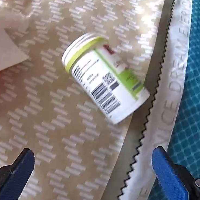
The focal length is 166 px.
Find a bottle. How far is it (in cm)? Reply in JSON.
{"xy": [106, 78], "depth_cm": 17.1}
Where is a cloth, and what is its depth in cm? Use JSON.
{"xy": [68, 147], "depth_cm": 19.0}
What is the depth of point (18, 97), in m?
0.19
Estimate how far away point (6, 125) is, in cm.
18.5
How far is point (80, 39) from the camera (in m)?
0.17
